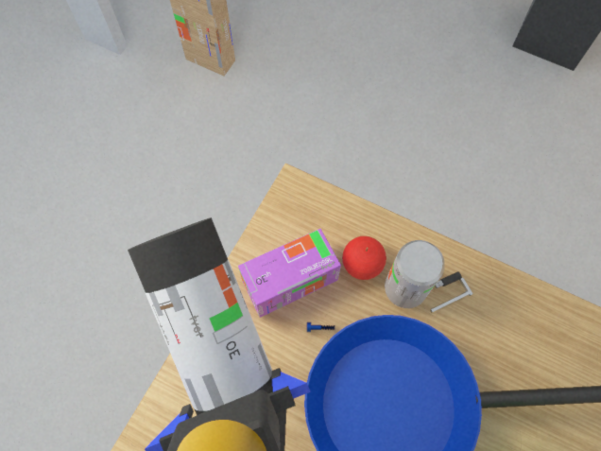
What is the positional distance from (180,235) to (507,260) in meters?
1.508

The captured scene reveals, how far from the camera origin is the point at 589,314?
0.851 m

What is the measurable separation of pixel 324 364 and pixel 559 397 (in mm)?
319

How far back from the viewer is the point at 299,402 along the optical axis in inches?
31.52

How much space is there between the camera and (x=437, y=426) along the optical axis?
783 millimetres

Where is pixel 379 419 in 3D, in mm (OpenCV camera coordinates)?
(111, 271, 787)

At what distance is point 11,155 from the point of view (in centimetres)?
190.9

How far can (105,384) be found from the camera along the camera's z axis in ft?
5.300

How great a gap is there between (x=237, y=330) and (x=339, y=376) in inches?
14.52

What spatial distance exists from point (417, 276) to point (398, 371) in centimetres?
15.8

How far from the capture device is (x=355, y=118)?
1976 mm

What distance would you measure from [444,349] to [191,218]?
1.178 metres

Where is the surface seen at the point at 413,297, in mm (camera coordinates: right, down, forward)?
(161, 102, 795)

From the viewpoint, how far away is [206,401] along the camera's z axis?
0.480 meters

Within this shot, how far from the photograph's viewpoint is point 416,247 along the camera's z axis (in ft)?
2.506

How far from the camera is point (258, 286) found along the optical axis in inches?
31.31

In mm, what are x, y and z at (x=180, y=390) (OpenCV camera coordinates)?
(-168, 232, 808)

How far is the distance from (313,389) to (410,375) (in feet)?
0.478
